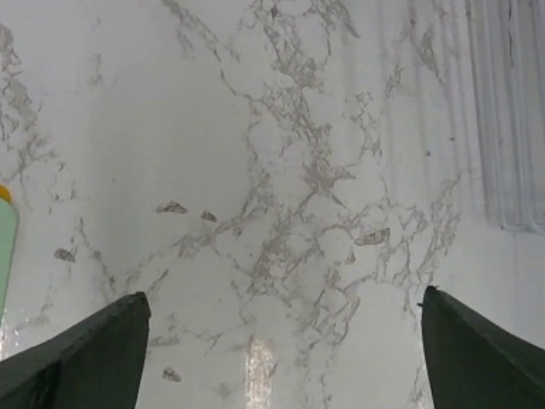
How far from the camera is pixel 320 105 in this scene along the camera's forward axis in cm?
35.2

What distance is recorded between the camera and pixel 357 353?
336 mm

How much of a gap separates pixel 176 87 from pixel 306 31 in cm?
9.3

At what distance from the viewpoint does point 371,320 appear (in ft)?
1.123

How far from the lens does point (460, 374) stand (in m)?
0.111

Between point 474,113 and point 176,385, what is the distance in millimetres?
269

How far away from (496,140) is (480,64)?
5.6 centimetres

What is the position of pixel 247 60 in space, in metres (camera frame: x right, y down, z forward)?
(-0.015, -0.087, 0.340)

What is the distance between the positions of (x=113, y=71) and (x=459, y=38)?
23.8 cm

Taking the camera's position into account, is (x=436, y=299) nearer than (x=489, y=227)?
Yes

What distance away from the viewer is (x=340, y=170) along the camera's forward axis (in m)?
0.350

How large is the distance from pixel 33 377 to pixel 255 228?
0.240 m

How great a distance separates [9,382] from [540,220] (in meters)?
0.389

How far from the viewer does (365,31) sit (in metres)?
0.370

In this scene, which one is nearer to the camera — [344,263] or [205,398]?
[205,398]

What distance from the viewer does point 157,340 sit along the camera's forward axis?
0.300m

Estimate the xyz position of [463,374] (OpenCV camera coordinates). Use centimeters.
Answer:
(3.9, 3.5, 11.0)

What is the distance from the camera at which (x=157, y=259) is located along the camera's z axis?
0.306 m

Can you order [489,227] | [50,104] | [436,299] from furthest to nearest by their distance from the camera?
[489,227] → [50,104] → [436,299]

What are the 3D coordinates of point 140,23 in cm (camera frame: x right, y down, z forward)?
(-7.5, -10.3, 32.3)

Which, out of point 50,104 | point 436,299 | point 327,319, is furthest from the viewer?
point 327,319

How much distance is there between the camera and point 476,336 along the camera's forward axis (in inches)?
4.16
